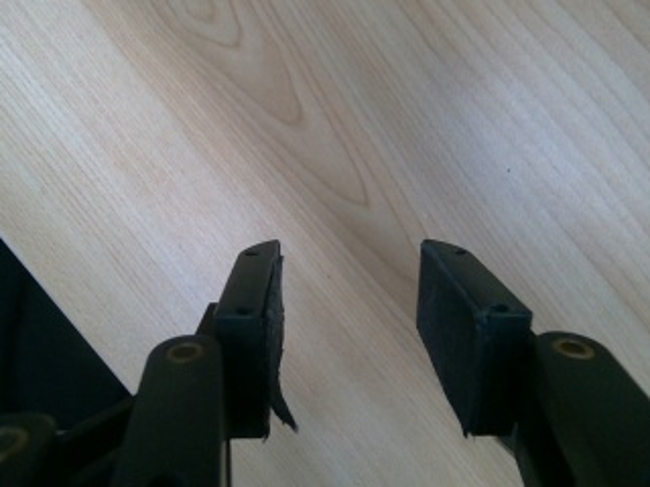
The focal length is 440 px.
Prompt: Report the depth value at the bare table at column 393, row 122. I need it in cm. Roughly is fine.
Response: approx. 17 centimeters

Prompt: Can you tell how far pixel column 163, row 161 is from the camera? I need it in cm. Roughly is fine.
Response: approx. 17 centimeters

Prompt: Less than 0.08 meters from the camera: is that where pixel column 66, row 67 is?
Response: no

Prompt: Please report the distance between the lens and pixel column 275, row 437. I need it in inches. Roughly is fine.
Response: approx. 7 inches

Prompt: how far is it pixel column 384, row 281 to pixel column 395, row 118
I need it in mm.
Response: approx. 61 millimeters

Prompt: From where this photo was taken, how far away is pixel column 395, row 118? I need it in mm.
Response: approx. 166 millimeters

